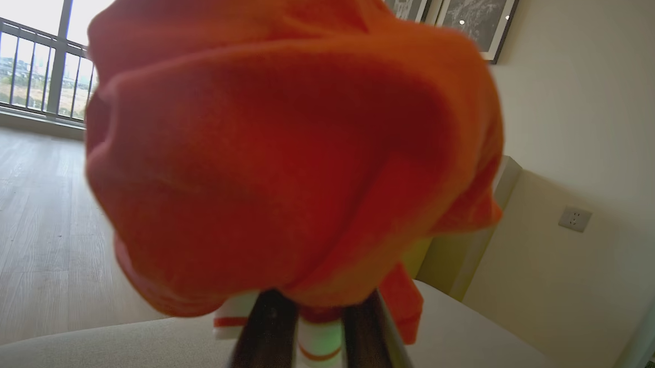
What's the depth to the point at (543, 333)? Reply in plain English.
I'd say 39.6 in.
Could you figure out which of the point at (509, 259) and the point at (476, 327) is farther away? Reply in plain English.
The more distant is the point at (509, 259).
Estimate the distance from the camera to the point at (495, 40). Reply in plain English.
It's roughly 53.1 in from the lens.
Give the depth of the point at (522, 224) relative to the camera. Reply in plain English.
Close to 42.9 in.
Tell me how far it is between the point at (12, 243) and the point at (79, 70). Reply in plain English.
They're about 93.6 in apart.
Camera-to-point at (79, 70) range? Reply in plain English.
Estimated at 97.7 in.
